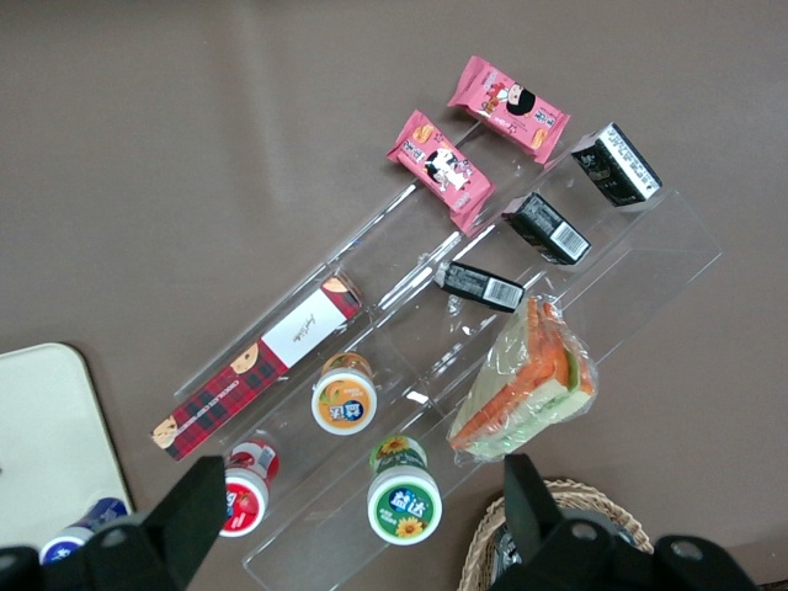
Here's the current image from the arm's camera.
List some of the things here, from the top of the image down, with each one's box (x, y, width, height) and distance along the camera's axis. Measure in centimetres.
1. pink snack packet: [448, 55, 122, 109]; 48.3 cm
2. pink snack packet: [387, 111, 108, 123]; 48.5 cm
3. small black box: [573, 123, 89, 84]; 42.2 cm
4. clear plastic display stand: [181, 124, 539, 467]; 57.3 cm
5. small black box: [502, 192, 89, 73]; 42.2 cm
6. small black box: [435, 261, 90, 52]; 42.2 cm
7. red plaid cookie box: [151, 277, 210, 183]; 45.2 cm
8. plastic-wrapped sandwich: [448, 296, 149, 166]; 33.2 cm
9. white tray: [0, 344, 131, 204]; 55.9 cm
10. red-labeled white bottle: [220, 440, 59, 97]; 42.8 cm
11. wicker basket: [458, 480, 196, 111]; 55.8 cm

